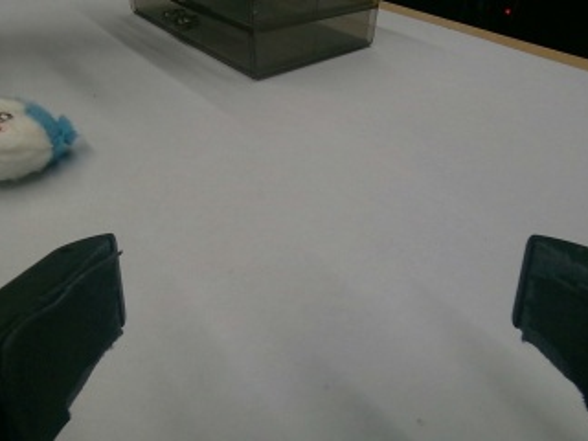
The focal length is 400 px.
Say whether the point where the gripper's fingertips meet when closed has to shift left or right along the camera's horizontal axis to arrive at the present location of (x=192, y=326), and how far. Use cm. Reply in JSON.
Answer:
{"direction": "left", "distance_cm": 4.2}

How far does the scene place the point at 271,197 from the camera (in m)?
0.201

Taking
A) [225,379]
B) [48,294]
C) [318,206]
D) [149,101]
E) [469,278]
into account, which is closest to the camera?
[48,294]

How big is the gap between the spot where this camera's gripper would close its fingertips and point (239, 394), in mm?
55

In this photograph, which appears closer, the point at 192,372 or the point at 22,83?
the point at 192,372

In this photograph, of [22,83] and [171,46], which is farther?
[171,46]

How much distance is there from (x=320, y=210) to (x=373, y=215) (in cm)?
2.5

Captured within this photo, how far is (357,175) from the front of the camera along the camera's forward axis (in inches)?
8.53

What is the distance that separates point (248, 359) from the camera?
13.5 centimetres

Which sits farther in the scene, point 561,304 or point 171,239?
point 171,239

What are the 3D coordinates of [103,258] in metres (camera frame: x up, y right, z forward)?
(-0.007, -0.038, 0.078)

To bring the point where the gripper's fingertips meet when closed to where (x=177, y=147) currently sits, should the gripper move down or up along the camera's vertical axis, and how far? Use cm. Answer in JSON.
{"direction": "up", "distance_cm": 4.9}

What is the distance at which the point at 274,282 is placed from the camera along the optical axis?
0.160m

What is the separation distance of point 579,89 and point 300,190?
254 millimetres

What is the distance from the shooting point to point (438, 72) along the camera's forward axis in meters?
0.329

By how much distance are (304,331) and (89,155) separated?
164 mm

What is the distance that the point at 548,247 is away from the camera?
0.266 feet

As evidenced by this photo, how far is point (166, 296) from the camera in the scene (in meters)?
0.153

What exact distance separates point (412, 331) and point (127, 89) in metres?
0.261

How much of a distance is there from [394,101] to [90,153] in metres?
0.202

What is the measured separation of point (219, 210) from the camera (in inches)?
7.54

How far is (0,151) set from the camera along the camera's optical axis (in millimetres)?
181

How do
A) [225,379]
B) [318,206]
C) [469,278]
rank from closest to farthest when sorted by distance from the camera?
[225,379] < [469,278] < [318,206]

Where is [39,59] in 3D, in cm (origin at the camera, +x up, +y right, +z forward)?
(13.6, -21.6, 33.0)

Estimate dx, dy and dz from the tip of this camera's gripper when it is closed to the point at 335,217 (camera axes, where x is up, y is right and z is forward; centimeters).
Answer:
(0.8, 1.4, 7.8)

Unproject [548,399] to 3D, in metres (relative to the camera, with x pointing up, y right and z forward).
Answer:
(-0.057, 0.081, 0.128)

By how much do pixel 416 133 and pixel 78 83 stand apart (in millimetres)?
249
